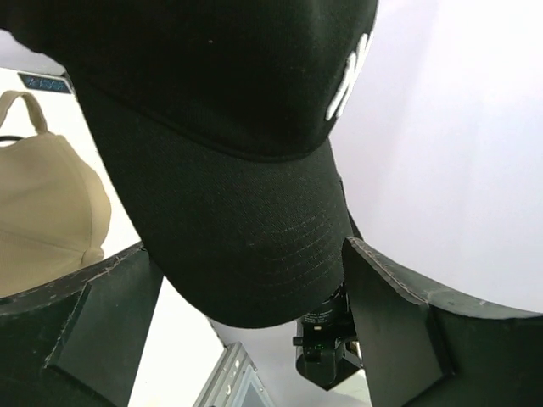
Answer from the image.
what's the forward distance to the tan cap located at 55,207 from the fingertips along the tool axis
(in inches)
3.4 in

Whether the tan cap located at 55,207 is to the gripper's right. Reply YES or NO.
NO

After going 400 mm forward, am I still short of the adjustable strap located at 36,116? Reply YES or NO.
NO

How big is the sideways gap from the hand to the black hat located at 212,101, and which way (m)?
left by 0.012 m

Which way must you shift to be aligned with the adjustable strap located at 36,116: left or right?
left

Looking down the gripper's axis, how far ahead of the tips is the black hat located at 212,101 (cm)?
1.3 cm

